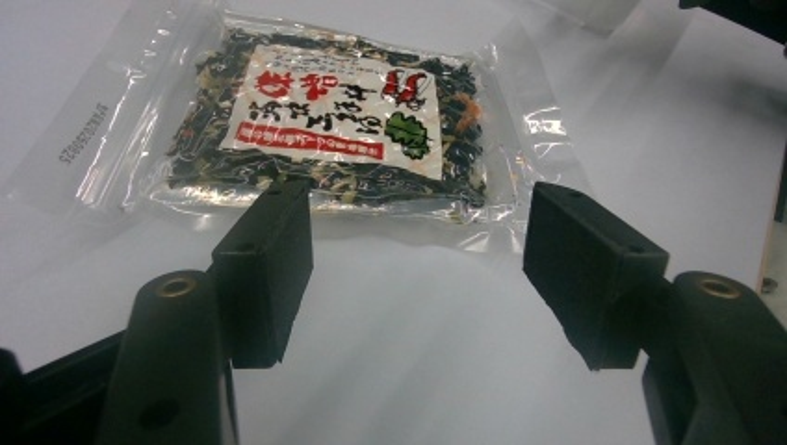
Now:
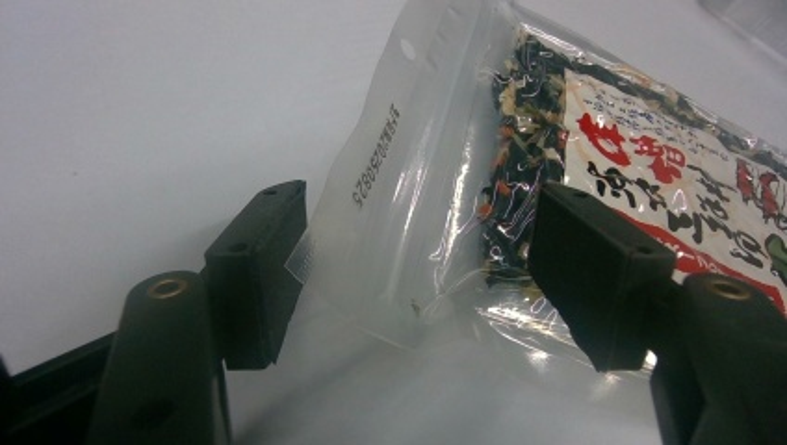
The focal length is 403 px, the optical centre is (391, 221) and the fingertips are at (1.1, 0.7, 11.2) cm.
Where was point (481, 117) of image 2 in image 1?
[183, 94]
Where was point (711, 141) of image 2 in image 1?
[372, 64]
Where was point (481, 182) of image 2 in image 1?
[172, 133]
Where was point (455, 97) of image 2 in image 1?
[158, 88]
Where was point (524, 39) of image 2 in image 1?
[229, 33]
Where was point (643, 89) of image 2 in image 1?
[322, 42]
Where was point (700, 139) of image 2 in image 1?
[361, 65]
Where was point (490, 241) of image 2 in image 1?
[174, 165]
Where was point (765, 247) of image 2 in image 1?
[385, 121]
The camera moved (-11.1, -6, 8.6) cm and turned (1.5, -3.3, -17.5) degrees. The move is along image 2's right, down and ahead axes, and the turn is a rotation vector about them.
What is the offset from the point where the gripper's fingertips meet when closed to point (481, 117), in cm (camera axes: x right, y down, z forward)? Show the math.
Match in image 1: (183, 94)
Lens distortion: small
With the camera's turn undone = (183, 94) rotated by (-1.5, 3.3, 17.5) degrees = (257, 57)
Shift in x = 257 − 481 = -224 px
Pixels from centre = 257 − 391 = -134 px
Depth = (focal length × move right − pixels from centre × move ahead) ÷ shift = (403 × (-11.1) − (-134) × 8.6) ÷ (-224) = (-4473.3 − (-1152.4)) ÷ (-224) = -3320.9 ÷ (-224) = 14.8 cm
Right of the camera = (x − centre x) × depth ÷ focal length = (481 − 391) × 14.8 ÷ 403 = 3.3 cm
Down from the camera = (y − centre y) × depth ÷ focal length = (117 − 221) × 14.8 ÷ 403 = -3.8 cm
From the fingertips = (right, down, depth) − fingertips = (3.3, -3.8, 14.8) − (1.1, 0.7, 11.2) = (2.2, -4.5, 3.6) cm
Is that point where the fingertips would close? no
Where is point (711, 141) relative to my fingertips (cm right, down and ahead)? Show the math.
Match in image 1: (372, 64)
Lens distortion: small
With the camera's turn undone = (372, 64) rotated by (-1.5, 3.3, 17.5) degrees = (441, 81)
Shift in x = 441 − 711 = -270 px
Pixels from centre = 441 − 391 = 50 px
Depth = (focal length × move right − pixels from centre × move ahead) ÷ shift = (403 × (-11.1) − 50 × 8.6) ÷ (-270) = (-4473.3 − 430) ÷ (-270) = -4903.3 ÷ (-270) = 18.2 cm
Right of the camera ≈ 14.7 cm
Down from the camera ≈ -3.6 cm
From the fingertips = (right, down, depth) − fingertips = (14.7, -3.6, 18.2) − (1.1, 0.7, 11.2) = (13.6, -4.3, 7.0) cm
Is that point where the fingertips would close? no
